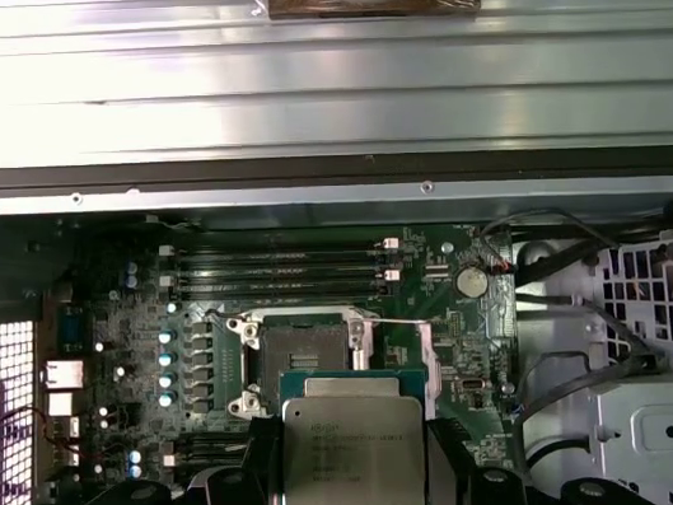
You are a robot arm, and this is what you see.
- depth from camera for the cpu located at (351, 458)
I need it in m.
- 0.150 m
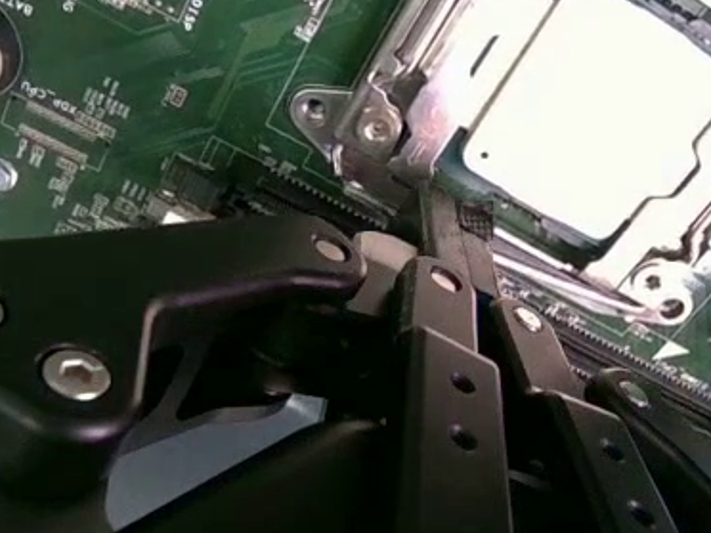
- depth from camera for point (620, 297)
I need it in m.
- 0.171 m
